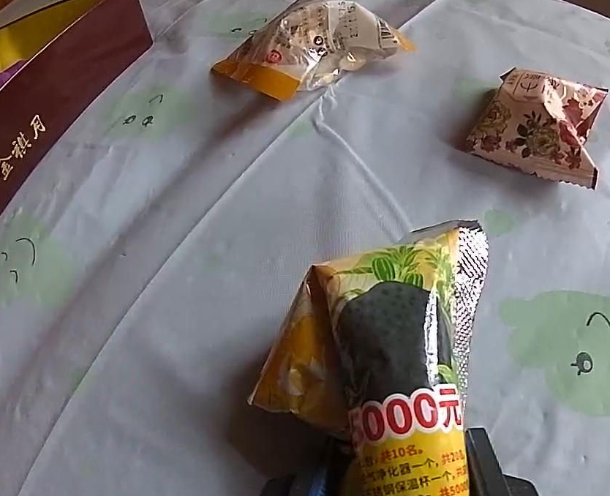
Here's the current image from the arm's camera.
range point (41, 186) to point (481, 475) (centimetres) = 24
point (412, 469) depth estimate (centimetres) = 8
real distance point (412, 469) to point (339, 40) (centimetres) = 20
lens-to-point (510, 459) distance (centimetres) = 11
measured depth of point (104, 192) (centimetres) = 20
